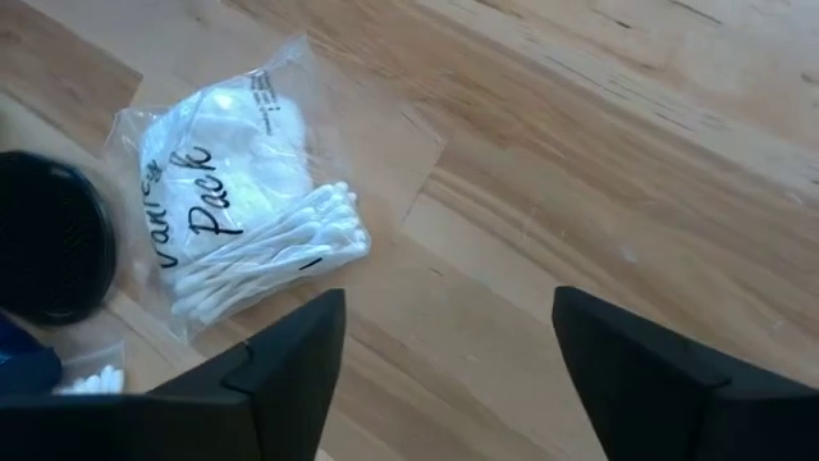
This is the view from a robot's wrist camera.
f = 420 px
[INFO] the plastic-wrapped black disc sideways correction (inches; count left as positive): 7.0
[INFO] the plastic-wrapped black disc forward separation from fingertips along the approach axis (inches): 3.3
